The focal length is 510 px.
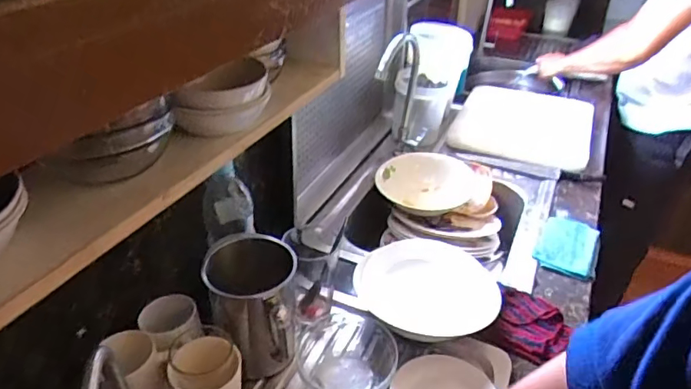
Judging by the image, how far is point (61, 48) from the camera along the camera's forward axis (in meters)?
0.200

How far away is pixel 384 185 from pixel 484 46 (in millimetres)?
1043

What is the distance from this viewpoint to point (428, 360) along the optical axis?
71.2cm

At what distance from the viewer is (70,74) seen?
21.1 centimetres

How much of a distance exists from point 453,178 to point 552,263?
1.068ft

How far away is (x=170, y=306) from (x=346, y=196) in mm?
483

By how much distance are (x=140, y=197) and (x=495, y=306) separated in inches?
25.71

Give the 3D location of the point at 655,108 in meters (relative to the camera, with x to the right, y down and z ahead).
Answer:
(0.859, -0.240, 1.405)

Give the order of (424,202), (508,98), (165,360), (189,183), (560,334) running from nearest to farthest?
(189,183) < (165,360) < (560,334) < (424,202) < (508,98)

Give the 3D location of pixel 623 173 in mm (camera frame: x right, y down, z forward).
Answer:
(779, -59, 1423)

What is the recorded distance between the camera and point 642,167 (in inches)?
55.23

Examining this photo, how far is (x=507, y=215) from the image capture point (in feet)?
3.623

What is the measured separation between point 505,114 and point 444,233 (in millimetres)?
567

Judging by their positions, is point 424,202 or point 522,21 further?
point 522,21

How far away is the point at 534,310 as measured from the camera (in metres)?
0.787

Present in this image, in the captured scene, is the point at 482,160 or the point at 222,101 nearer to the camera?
the point at 222,101

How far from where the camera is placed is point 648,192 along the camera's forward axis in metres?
1.454

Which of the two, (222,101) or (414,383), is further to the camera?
(414,383)

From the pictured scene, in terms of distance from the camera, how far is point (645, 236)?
1.526m

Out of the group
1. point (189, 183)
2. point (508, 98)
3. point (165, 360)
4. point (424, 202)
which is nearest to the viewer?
point (189, 183)

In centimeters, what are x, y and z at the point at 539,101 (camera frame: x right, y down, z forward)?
(55.3, -26.6, 144.6)

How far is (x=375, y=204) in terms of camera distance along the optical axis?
112.5 centimetres

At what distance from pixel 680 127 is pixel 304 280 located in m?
1.172
